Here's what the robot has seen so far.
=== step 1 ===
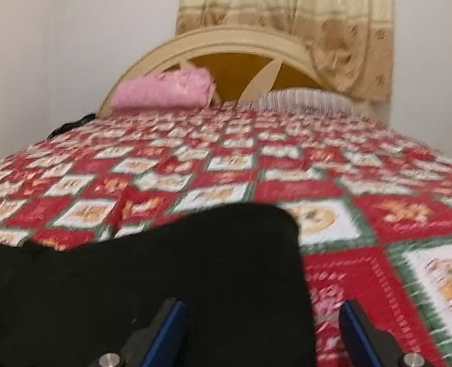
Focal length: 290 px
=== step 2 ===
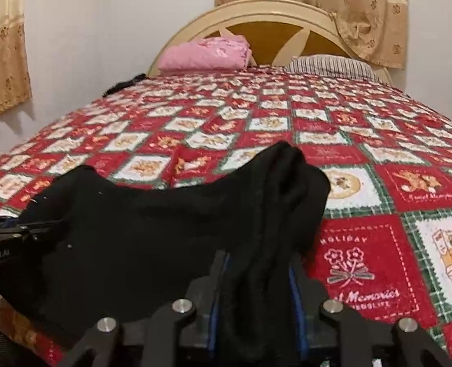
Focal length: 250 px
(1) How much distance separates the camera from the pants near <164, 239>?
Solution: 15.7 cm
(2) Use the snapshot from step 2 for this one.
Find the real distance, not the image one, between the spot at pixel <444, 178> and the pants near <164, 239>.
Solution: 26.6 cm
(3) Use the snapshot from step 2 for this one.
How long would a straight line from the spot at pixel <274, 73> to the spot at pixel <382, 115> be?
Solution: 83.0 cm
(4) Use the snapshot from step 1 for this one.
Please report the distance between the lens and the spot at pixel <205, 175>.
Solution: 44.7 cm
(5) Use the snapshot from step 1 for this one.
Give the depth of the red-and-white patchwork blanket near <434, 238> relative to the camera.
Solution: 16.0 cm
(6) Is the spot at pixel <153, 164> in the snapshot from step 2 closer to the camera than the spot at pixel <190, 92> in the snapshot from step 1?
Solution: Yep
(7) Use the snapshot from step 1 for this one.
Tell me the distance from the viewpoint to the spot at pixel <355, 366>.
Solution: 7.4 cm
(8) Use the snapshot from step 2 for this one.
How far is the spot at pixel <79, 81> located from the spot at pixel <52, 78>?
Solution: 30.2 cm
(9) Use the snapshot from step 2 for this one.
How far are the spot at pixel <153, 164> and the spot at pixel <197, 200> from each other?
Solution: 23.7 cm
